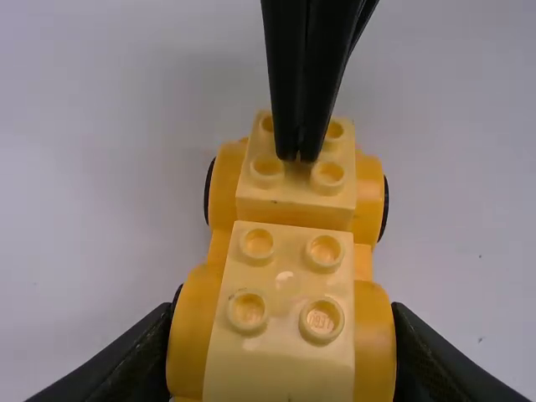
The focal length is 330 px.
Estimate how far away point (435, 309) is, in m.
0.113
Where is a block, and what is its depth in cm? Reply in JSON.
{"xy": [281, 345], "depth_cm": 6.9}
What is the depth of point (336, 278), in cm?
7.7
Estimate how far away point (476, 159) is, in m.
0.150
